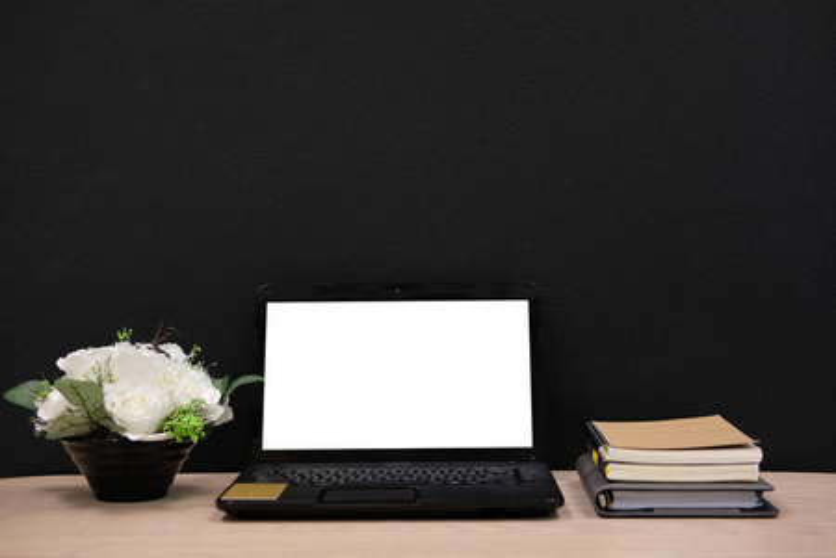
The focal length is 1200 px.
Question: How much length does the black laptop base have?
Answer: 0.35 m.

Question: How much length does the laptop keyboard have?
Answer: 0.30 m.

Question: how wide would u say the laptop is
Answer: 0.32 m.

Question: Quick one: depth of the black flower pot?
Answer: 1.28 m.

